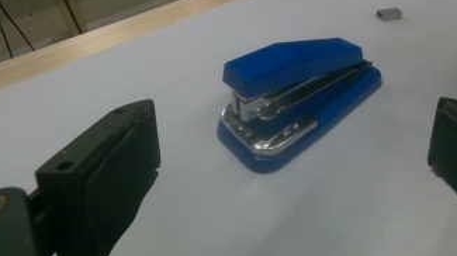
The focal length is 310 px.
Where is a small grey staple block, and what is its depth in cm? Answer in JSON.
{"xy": [388, 14], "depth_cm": 32.8}
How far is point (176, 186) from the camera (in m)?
0.182
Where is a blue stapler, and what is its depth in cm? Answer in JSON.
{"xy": [276, 116], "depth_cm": 19.3}
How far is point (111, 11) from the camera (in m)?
1.360
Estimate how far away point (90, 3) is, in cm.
128.2
